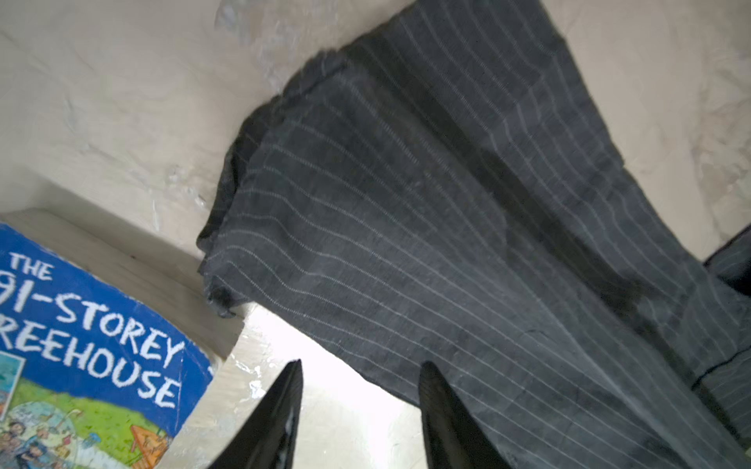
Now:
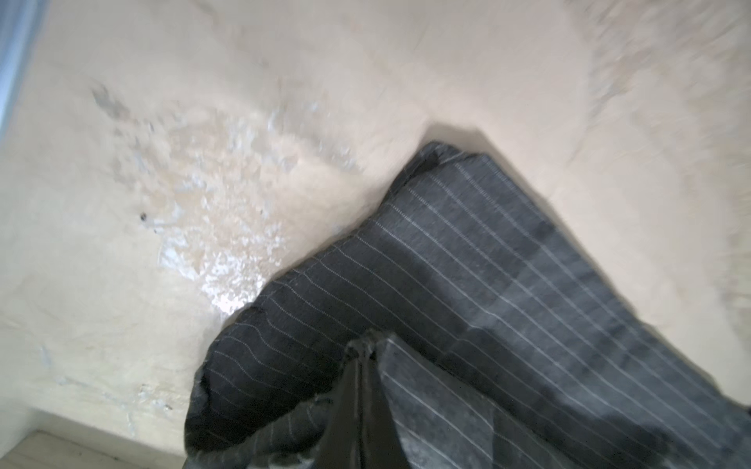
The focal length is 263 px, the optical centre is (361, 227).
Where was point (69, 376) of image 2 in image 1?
[94, 144]
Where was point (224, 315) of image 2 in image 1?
[274, 93]
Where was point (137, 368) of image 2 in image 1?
[173, 144]
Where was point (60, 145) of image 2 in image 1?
out of view
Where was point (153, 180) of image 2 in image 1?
out of view
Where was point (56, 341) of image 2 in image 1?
[86, 96]
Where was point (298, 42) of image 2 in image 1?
out of view
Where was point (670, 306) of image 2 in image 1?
[655, 152]
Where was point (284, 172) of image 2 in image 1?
out of view
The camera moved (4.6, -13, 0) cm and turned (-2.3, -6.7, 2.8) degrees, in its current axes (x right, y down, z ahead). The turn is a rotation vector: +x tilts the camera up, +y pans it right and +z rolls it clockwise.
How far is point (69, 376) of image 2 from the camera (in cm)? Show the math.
Match in image 1: (94, 144)
Lens distortion: small
Corrected for the turn = (94, 144) rotated by (2.3, 6.7, -2.8) degrees = (144, 153)
Shift in y = 153 - 376 = -223 px
Pixels from centre = 153 - 227 = -74 px
Depth = (focal length * move down - pixels from centre * move ahead) / shift = (263 * (-13) - (-74) * 0) / (-223) = (-3419 - 0) / (-223) = -3419 / (-223) = 15.3 cm
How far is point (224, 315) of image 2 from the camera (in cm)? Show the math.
Match in image 1: (274, 93)
Lens distortion: small, but non-square pixels can throw off triangulation
Depth ~ 16.1 cm
